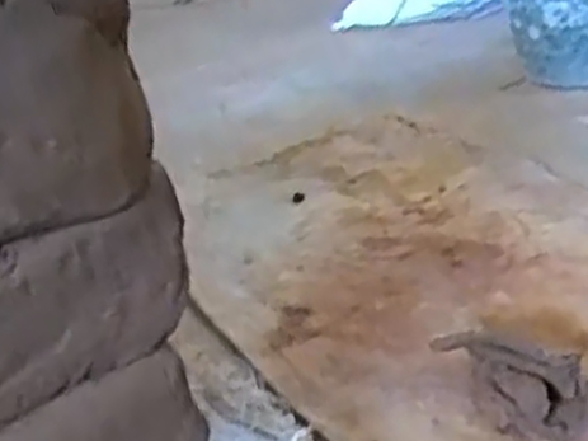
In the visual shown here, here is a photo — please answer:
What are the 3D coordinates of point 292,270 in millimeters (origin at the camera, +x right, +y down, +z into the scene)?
(-1, 52, 1036)

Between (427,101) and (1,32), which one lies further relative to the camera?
(427,101)

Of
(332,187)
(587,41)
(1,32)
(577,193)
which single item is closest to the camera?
(1,32)

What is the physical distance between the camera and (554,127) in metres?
1.233

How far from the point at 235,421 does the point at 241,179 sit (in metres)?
0.425

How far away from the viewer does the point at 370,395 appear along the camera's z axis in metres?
0.823

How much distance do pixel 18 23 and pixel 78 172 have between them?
8.6cm

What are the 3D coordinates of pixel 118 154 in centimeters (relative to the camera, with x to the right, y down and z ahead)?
(-9.6, -3.6, 53.9)

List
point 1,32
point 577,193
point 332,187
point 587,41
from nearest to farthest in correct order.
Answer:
1. point 1,32
2. point 577,193
3. point 332,187
4. point 587,41

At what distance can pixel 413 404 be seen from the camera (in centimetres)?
81.2

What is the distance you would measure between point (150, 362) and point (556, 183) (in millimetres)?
627

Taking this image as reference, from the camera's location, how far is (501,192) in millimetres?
1115

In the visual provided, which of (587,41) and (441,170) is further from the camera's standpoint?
(587,41)

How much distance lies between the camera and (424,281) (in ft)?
3.230

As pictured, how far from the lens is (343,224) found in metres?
1.105

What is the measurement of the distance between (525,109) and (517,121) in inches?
1.80

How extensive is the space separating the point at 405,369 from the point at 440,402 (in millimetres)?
49

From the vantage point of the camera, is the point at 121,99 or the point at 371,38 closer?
the point at 121,99

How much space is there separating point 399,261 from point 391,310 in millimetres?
82

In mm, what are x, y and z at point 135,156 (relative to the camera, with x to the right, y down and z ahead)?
(-89, -36, 550)

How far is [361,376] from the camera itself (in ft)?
2.796

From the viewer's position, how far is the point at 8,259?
51.5 cm

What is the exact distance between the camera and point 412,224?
1.080 meters
